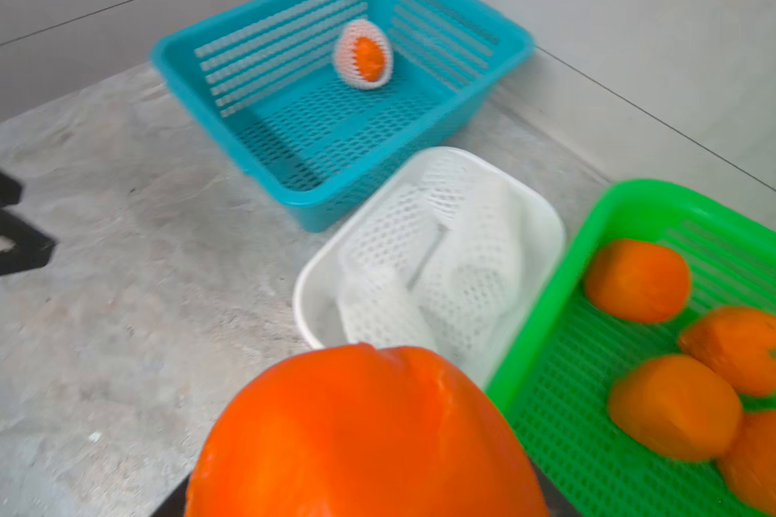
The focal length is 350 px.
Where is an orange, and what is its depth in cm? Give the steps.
Position in the image: (673, 405)
Endpoints: (649, 448), (704, 365)
Apparent size = sqrt((704 - 649)^2 + (448 - 365)^2) = 100 px
True size ≈ 7.4 cm
Distance from the camera = focal length * true size / apparent size = 350 * 7.4 / 100 = 25.9 cm
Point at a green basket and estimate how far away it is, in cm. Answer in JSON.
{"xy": [645, 498], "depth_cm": 28.0}
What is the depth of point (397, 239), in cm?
32.6
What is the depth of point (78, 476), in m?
0.276
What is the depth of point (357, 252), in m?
0.308
